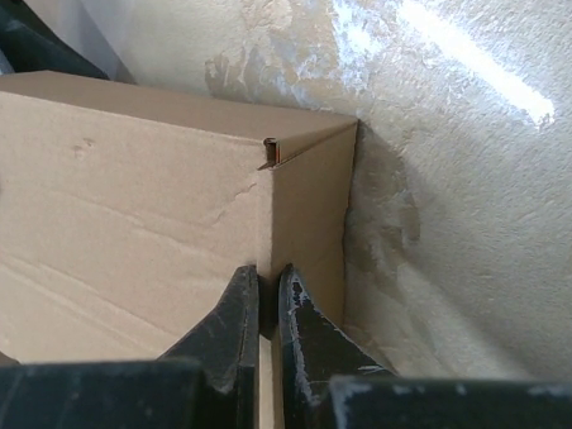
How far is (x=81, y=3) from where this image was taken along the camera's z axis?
1.046 feet

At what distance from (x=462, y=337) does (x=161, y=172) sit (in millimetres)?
105

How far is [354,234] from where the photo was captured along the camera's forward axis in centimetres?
17.8

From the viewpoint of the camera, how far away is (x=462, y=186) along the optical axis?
0.141 m

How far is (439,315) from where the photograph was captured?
157 mm

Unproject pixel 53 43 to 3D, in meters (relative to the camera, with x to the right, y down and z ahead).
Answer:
(-0.132, -0.097, 0.278)

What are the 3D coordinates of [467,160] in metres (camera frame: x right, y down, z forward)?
(0.050, -0.015, 0.138)

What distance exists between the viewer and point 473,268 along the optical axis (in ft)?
0.472

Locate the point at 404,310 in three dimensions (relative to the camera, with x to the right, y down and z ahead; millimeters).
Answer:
(40, 32, 168)

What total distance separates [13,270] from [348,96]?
0.178 metres

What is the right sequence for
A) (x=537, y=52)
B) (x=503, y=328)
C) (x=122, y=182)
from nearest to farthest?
1. (x=537, y=52)
2. (x=503, y=328)
3. (x=122, y=182)

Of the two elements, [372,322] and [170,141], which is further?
[372,322]

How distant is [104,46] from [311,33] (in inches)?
7.33

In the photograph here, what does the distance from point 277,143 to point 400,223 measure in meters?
0.054

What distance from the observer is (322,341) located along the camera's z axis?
0.291 feet

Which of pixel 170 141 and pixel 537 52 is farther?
pixel 170 141

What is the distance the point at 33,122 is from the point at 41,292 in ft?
0.268

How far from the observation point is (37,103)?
0.594 ft

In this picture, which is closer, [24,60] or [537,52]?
[537,52]

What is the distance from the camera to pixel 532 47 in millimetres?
119

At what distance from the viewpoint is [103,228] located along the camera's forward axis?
0.592 feet

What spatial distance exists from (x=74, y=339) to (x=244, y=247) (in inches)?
4.78

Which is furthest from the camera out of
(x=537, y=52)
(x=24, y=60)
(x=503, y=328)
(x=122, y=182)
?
(x=24, y=60)
